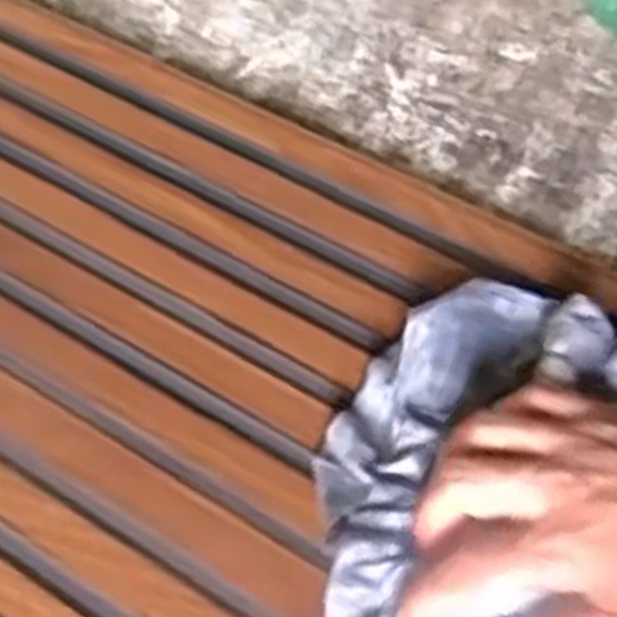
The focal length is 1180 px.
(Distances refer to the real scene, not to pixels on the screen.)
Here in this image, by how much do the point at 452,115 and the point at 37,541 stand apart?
301mm

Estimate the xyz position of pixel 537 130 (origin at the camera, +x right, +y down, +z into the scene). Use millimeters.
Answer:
(122, -95, 621)

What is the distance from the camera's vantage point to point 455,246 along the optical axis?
57.3 cm

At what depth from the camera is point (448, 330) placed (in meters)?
0.526

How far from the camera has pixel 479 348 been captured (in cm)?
52.6

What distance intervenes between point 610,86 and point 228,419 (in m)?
0.280

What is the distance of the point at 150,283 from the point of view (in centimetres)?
58.1

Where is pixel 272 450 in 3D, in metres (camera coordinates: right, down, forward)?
(-0.016, 0.061, 0.529)

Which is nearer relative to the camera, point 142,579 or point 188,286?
point 142,579

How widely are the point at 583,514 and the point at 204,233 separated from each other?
241 millimetres

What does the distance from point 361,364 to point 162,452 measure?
0.096 meters

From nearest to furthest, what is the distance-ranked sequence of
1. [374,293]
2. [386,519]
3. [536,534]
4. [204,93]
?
[536,534], [386,519], [374,293], [204,93]

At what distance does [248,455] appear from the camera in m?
0.528

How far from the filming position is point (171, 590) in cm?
50.3

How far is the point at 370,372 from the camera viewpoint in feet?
1.757

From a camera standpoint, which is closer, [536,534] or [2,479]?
[536,534]

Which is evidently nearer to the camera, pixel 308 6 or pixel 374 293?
pixel 374 293

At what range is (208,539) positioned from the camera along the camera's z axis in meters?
0.512

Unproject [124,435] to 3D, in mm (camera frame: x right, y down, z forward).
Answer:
(-82, 56, 541)

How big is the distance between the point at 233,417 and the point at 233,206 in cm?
11.6

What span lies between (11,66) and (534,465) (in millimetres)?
379

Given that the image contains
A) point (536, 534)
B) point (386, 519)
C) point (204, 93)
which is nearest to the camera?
point (536, 534)

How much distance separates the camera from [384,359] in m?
0.534
